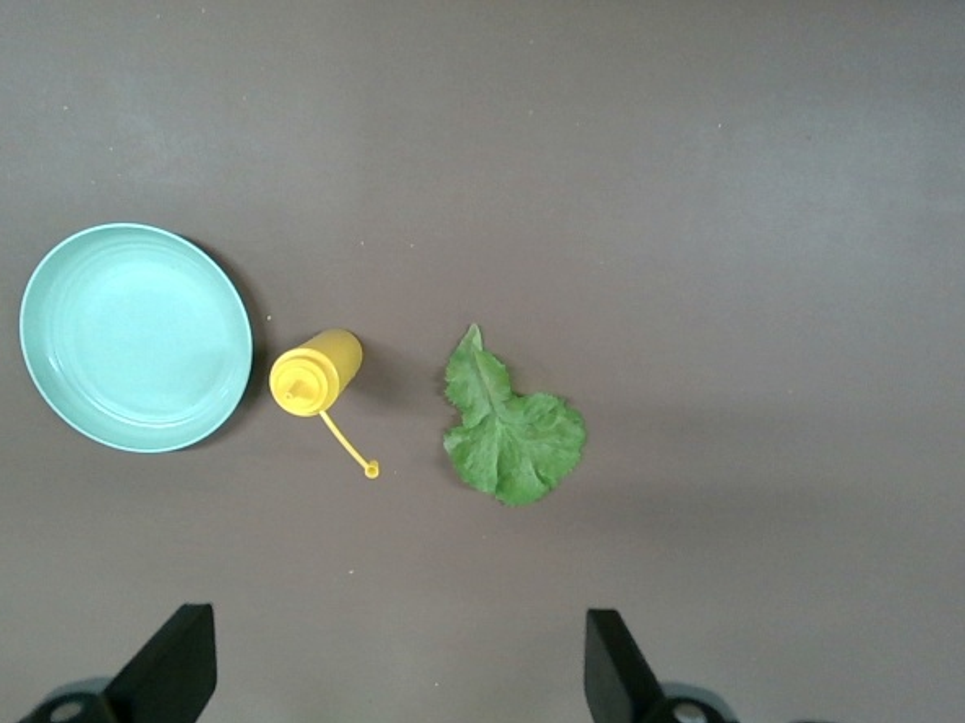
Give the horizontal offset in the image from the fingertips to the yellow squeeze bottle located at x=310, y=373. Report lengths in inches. 3.0 in to the left
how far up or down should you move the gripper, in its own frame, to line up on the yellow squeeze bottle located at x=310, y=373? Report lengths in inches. 1.7 in up
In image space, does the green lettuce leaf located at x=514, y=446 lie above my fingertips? yes
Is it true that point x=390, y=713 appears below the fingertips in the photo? yes
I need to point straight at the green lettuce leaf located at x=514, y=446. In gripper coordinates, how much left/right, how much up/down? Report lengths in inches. 3.0 in to the right, 1.4 in down
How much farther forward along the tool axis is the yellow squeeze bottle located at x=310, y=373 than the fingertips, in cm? 25.8 cm
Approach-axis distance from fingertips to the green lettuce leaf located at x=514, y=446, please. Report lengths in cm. 41.0 cm
